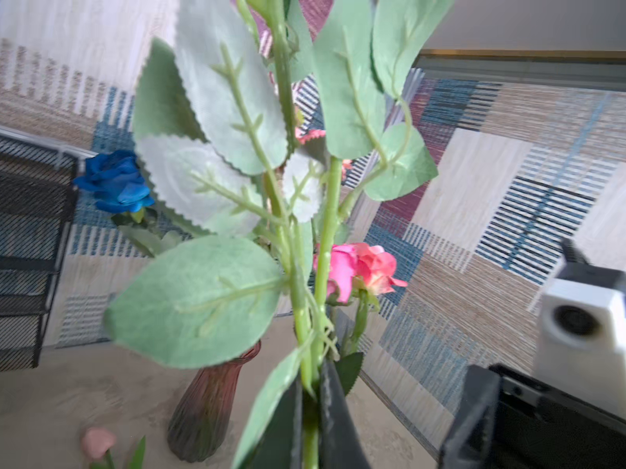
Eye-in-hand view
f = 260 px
Estimate the true distance between the dark red vase at (206, 409) and point (588, 207).
A. 85.3cm
B. 177.9cm
C. 371.3cm
D. 774.8cm
Answer: A
Find the distance between point (481, 263) and the camera.
A. 132.5cm
B. 69.5cm
C. 252.5cm
D. 36.4cm
Answer: B
At what distance from the camera does the dark red vase at (206, 409) appear?
A. 13.0cm
B. 45.0cm
C. 24.2cm
Answer: B
closer to camera: point (601, 287) or point (213, 131)?
A. point (601, 287)
B. point (213, 131)
Answer: B
please estimate depth for point (349, 74)
A. 8.3cm
B. 19.6cm
C. 12.8cm
D. 30.1cm
Answer: A
